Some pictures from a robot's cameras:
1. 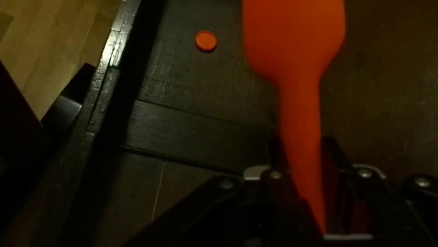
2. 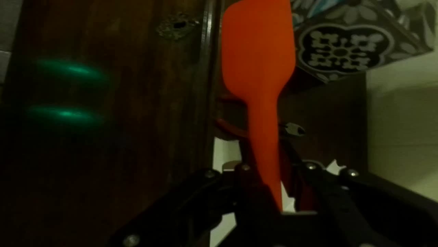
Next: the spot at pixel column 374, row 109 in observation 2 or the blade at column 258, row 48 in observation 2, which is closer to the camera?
The blade at column 258, row 48 in observation 2, it seems.
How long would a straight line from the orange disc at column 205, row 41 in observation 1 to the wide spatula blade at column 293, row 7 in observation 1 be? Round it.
About 0.34 m.
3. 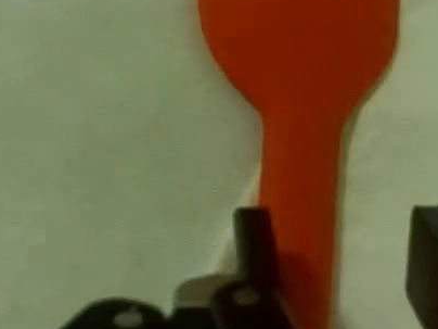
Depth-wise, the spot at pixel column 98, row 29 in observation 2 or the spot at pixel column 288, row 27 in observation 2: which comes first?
That's the spot at pixel column 288, row 27 in observation 2.
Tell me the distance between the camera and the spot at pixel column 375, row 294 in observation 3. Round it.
0.21 m, roughly.
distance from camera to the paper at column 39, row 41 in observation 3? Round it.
0.19 m or so.
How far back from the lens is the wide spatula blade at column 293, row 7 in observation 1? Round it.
Approximately 0.17 m.
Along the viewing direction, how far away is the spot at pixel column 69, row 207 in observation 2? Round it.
The camera is 0.31 m from the spot at pixel column 69, row 207 in observation 2.
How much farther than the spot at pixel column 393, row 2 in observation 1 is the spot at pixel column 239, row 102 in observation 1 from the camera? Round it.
I'd say 0.14 m.
